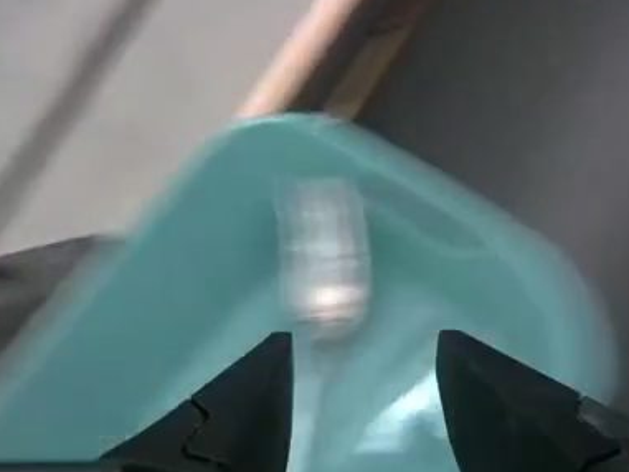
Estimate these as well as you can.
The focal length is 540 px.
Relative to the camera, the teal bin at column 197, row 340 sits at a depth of 23.0 cm.
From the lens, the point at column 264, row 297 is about 23.8 cm away.
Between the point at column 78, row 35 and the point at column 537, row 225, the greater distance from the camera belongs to the point at column 78, row 35.
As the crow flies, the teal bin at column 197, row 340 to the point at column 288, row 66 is 14.1 cm.
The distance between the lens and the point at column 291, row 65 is 27.0 cm.
